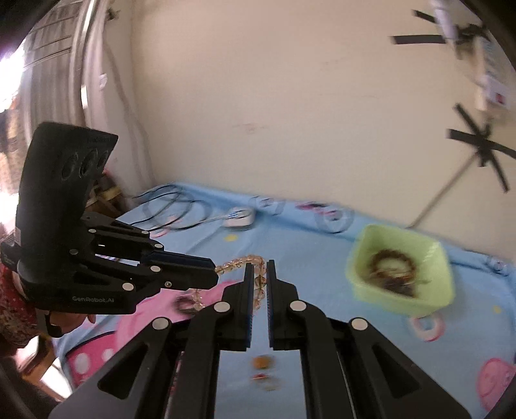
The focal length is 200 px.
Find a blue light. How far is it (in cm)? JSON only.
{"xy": [239, 215], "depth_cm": 48.2}
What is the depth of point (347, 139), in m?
0.328
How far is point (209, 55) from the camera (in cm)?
37.1
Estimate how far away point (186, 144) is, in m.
0.569
